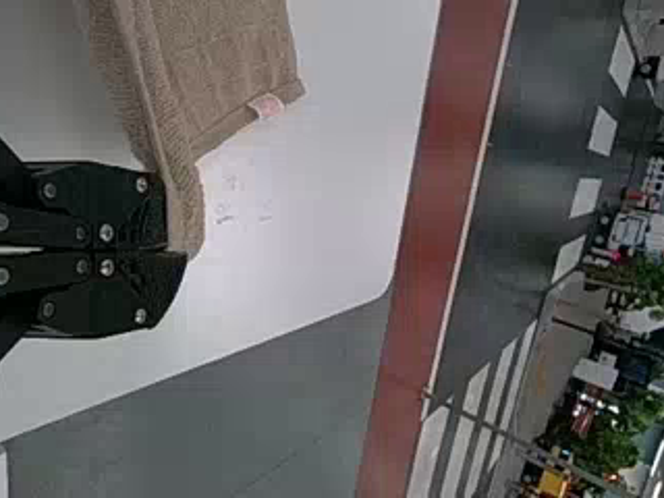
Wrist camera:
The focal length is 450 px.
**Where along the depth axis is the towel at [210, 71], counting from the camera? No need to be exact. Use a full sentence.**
The camera sees the towel at [210, 71] at a depth of 34 cm.

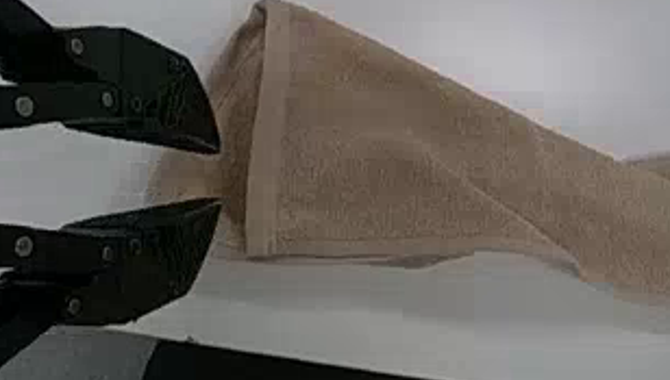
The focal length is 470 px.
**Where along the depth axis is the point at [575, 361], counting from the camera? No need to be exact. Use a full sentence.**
The camera sees the point at [575, 361] at a depth of 34 cm.

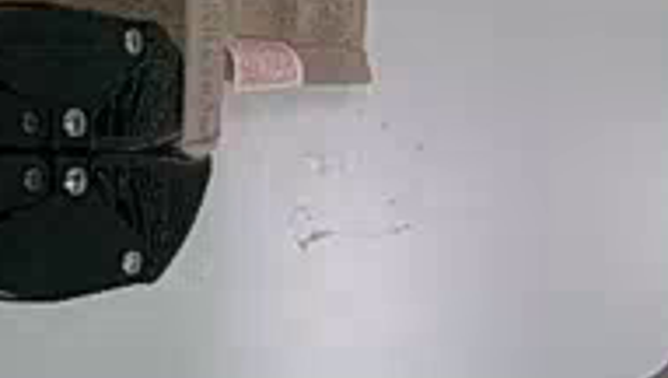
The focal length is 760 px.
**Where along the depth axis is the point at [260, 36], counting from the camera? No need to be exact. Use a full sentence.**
The camera sees the point at [260, 36] at a depth of 28 cm.

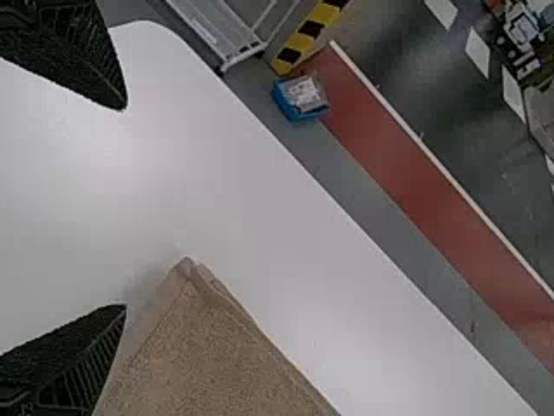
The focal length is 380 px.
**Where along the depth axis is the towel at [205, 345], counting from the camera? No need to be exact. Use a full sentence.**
The camera sees the towel at [205, 345] at a depth of 29 cm.

